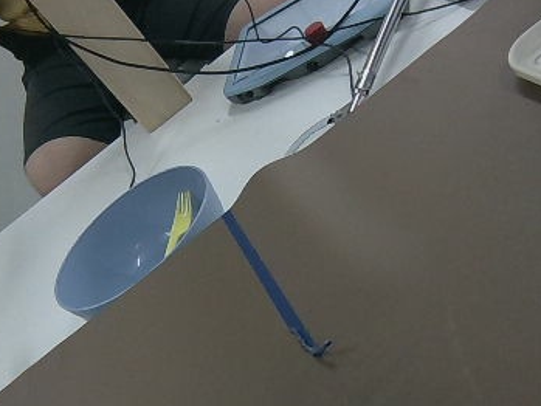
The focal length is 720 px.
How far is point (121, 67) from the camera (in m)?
1.113
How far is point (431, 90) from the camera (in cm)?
58.6
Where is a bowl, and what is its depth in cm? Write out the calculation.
Pixel: (123, 247)
Endpoints: (56, 296), (206, 178)
Apparent span = √((206 − 56)² + (296 − 178)²) = 191 px
Physical span ≈ 19.3 cm
Depth = focal length × physical span ÷ apparent span = 720 × 19.3 ÷ 191 = 72.8 cm
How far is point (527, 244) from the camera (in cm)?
41.8
